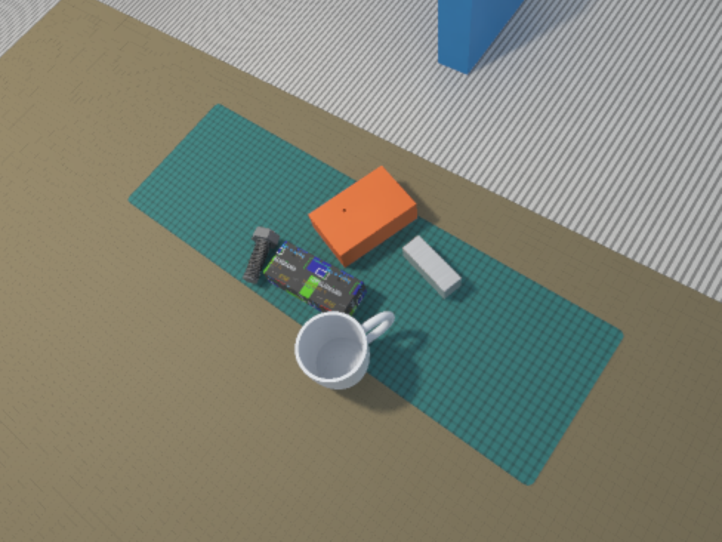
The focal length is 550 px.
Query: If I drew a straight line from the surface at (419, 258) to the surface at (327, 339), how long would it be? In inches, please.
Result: 5.7 inches
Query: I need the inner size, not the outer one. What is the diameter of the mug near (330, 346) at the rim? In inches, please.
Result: 2.8 inches
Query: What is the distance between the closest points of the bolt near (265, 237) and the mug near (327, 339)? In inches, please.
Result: 4.3 inches
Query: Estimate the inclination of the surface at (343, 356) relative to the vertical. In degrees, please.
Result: 90 degrees
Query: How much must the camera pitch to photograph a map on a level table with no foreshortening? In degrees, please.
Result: 25 degrees
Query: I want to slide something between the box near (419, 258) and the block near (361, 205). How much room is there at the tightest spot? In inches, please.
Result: 1.2 inches
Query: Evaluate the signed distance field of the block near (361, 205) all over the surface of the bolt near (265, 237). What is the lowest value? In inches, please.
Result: 1.7 inches
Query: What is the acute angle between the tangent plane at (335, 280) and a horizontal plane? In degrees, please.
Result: 0 degrees
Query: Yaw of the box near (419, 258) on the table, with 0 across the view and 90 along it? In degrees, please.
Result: 52 degrees
